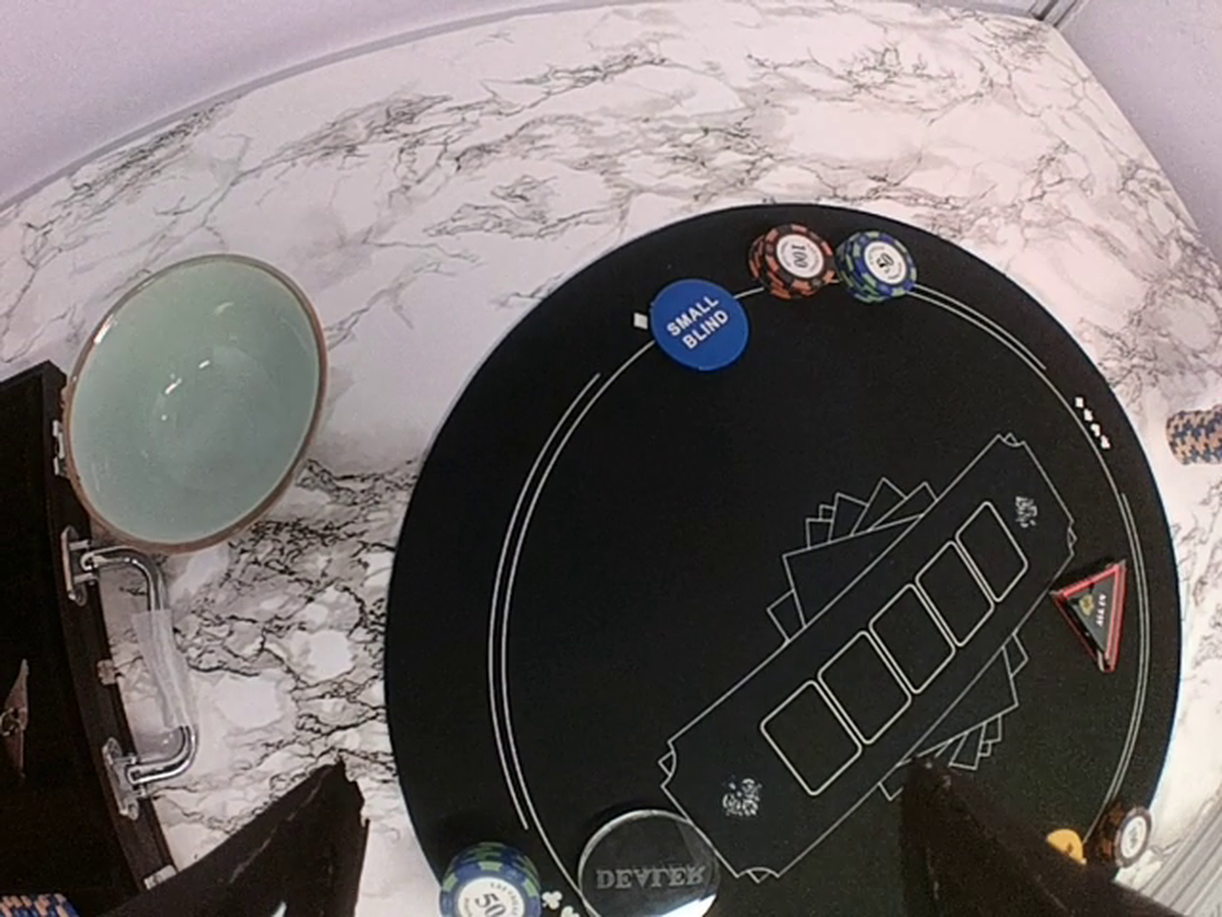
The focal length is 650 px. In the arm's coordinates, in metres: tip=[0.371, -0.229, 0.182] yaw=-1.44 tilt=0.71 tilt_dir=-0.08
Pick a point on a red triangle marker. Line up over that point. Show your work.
Red triangle marker: pixel (1093, 602)
Where the gripper would land: (560, 704)
Error right in the picture ≈ 0.302 m
Error up in the picture ≈ 0.027 m
Picture right, in the arm's axes = (cos(yaw), sin(yaw)) = (cos(-1.44), sin(-1.44)) = (0.130, -0.991)
Picture up, in the arm's axes = (-sin(yaw), cos(yaw)) = (0.991, 0.130)
Move = error right × picture right + error up × picture up = 0.302 × (0.130, -0.991) + 0.027 × (0.991, 0.130) = (0.066, -0.296) m
Target = tip + move = (0.371, -0.229) + (0.066, -0.296) = (0.437, -0.525) m
Distance to move = √(0.066² + (-0.296)²) = 0.303 m
Lined up to begin with (within 0.02 m)? 0.303 ≥ 0.02, so no
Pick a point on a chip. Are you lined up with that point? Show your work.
Chip: pixel (791, 258)
Where the gripper would land: (560, 704)
Error right in the picture ≈ 0.116 m
Error up in the picture ≈ 0.212 m
Picture right, in the arm's axes = (cos(yaw), sin(yaw)) = (cos(-1.44), sin(-1.44)) = (0.130, -0.991)
Picture up, in the arm's axes = (-sin(yaw), cos(yaw)) = (0.991, 0.130)
Move = error right × picture right + error up × picture up = 0.116 × (0.130, -0.991) + 0.212 × (0.991, 0.130) = (0.225, -0.087) m
Target = tip + move = (0.371, -0.229) + (0.225, -0.087) = (0.596, -0.316) m
Distance to move = √(0.225² + (-0.087)²) = 0.241 m
Lined up (within 0.02 m)? 0.241 ≥ 0.02, so no
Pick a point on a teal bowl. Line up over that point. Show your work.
Teal bowl: pixel (197, 386)
Where the gripper would land: (560, 704)
Error right in the picture ≈ -0.161 m
Error up in the picture ≈ 0.126 m
Picture right, in the arm's axes = (cos(yaw), sin(yaw)) = (cos(-1.44), sin(-1.44)) = (0.130, -0.991)
Picture up, in the arm's axes = (-sin(yaw), cos(yaw)) = (0.991, 0.130)
Move = error right × picture right + error up × picture up = -0.161 × (0.130, -0.991) + 0.126 × (0.991, 0.130) = (0.104, 0.176) m
Target = tip + move = (0.371, -0.229) + (0.104, 0.176) = (0.475, -0.053) m
Distance to move = √(0.104² + 0.176²) = 0.204 m
Lined up to begin with (within 0.02 m)? 0.204 ≥ 0.02, so no
